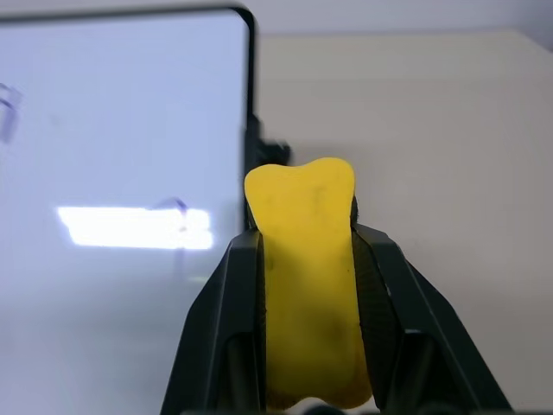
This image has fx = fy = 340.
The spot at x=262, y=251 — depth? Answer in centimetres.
about 9.0 cm
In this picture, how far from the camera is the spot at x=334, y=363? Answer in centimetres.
about 8.3 cm
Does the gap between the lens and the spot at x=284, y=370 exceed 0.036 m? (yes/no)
yes
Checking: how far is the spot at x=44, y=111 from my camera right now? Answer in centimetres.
about 15.5 cm
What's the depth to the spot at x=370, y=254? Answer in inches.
about 3.1 in
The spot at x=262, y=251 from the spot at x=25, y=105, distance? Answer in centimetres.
about 14.3 cm
